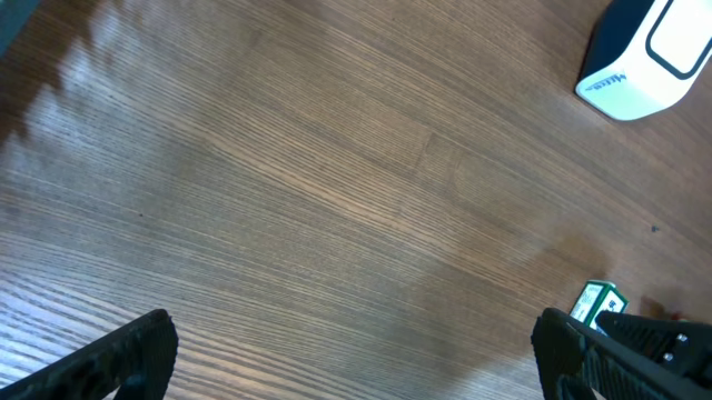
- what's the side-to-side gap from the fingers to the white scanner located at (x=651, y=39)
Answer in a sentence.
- The lateral move that lines the hand up with the white scanner located at (x=651, y=39) is 26.8 centimetres to the right.
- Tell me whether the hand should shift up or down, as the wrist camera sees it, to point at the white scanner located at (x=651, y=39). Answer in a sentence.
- Aiming the end effector at the white scanner located at (x=651, y=39) requires, in the camera image, a move up.
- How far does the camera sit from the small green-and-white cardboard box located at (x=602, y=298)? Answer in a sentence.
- The small green-and-white cardboard box located at (x=602, y=298) appears at a camera distance of 36.4 centimetres.
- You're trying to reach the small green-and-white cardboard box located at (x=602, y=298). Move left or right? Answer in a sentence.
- From the hand's current position, the small green-and-white cardboard box located at (x=602, y=298) is to the right.
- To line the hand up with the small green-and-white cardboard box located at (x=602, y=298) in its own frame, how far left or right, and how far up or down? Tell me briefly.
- Go 25.0 centimetres to the right and 17.7 centimetres down.
